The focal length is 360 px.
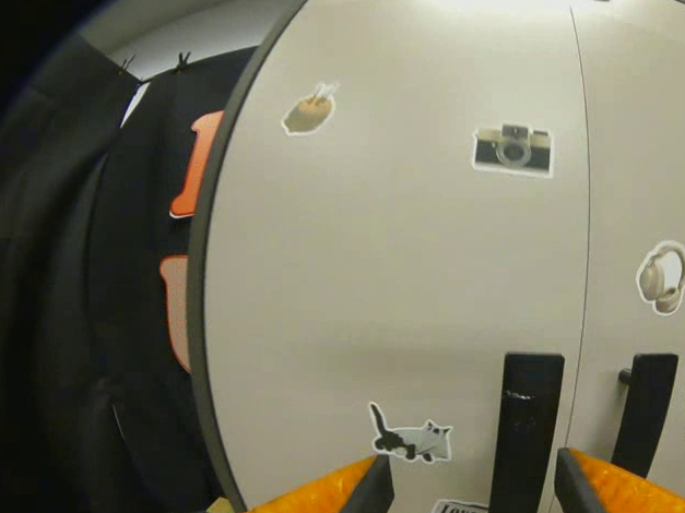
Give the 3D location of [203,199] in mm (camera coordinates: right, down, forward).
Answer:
(-117, -53, 267)

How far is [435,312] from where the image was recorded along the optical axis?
0.213m

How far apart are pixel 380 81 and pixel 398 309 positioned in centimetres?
19.9

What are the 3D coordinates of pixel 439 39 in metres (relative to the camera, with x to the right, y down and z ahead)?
(0.059, -0.216, 0.243)

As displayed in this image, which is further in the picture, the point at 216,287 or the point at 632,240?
the point at 216,287

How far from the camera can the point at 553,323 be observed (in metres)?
0.191

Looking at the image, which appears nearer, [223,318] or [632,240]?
[632,240]

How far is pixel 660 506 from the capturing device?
0.150 feet

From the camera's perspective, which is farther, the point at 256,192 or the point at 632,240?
the point at 256,192

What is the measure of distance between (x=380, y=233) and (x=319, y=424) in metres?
0.156

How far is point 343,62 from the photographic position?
0.260 m

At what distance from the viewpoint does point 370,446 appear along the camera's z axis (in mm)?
212

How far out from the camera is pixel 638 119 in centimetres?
19.0

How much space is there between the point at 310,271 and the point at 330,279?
0.62 inches

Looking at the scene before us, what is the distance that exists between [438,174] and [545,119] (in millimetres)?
98

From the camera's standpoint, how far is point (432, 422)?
20.4 centimetres

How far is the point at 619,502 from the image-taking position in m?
0.058

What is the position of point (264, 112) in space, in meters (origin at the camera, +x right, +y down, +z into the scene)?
(-0.075, -0.133, 0.268)

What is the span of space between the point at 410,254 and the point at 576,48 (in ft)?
0.865

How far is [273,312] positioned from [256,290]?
2.2 centimetres

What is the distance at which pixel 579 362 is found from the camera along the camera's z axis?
0.181 m
